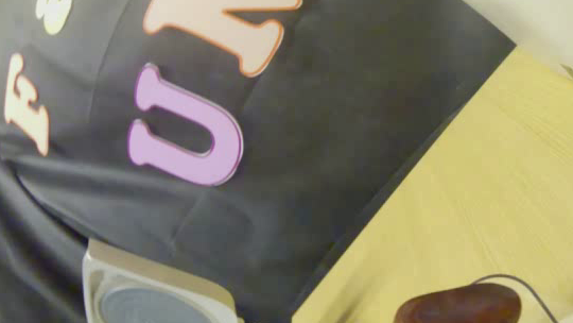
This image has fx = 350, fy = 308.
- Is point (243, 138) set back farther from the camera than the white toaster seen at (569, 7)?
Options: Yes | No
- Yes
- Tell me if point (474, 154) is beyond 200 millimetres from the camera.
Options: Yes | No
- Yes
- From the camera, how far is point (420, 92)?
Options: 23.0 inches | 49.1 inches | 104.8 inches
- 23.0 inches
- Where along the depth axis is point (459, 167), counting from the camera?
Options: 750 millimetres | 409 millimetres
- 409 millimetres
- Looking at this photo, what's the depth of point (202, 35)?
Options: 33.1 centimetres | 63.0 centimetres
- 63.0 centimetres
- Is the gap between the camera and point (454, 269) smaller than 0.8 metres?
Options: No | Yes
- Yes
